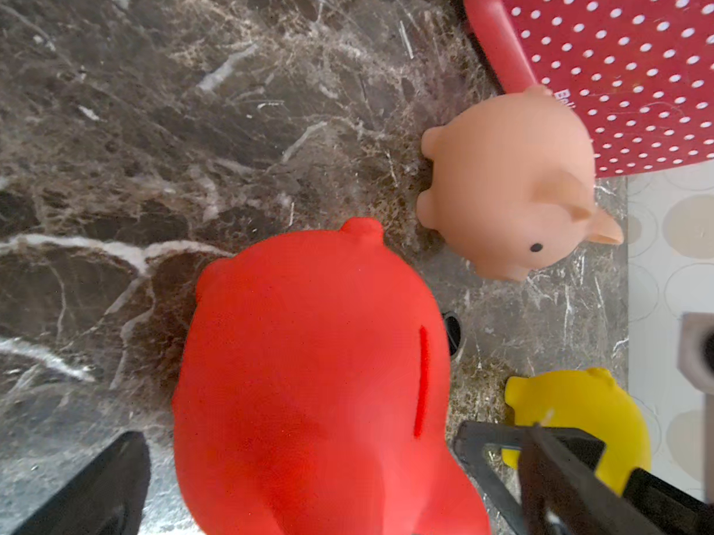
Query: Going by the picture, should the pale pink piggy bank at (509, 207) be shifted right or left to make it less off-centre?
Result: left
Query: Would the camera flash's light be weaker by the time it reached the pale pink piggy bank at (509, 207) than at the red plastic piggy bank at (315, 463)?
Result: yes
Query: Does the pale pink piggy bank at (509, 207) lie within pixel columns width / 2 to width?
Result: yes
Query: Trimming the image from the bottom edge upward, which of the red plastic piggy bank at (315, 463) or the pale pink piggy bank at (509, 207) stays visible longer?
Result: the pale pink piggy bank
